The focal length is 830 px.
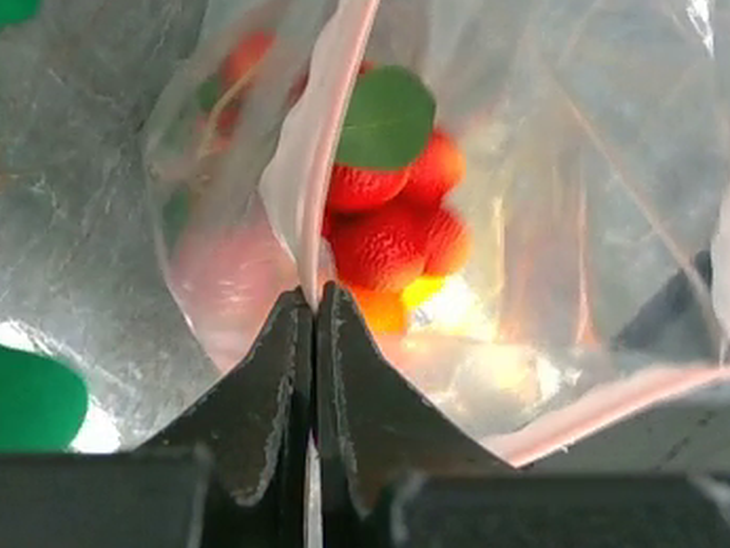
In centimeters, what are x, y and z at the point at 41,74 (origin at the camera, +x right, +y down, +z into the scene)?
(-16.5, -10.1, 40.6)

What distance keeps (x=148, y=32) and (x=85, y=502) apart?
0.420 m

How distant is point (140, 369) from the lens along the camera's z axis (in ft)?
1.426

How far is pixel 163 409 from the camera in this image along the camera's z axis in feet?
1.444

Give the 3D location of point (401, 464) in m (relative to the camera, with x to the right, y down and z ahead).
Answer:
(0.003, 0.018, 0.079)

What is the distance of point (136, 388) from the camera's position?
43.5 centimetres

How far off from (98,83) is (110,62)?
13mm

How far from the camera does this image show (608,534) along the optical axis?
0.111 ft

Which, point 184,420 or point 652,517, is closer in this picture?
point 652,517

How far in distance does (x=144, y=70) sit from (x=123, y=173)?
0.055 meters

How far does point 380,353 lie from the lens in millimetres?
115

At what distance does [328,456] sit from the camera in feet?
0.277

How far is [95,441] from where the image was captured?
1.418 feet

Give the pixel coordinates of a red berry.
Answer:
(382, 180)

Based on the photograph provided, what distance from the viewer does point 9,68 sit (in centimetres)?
40.1
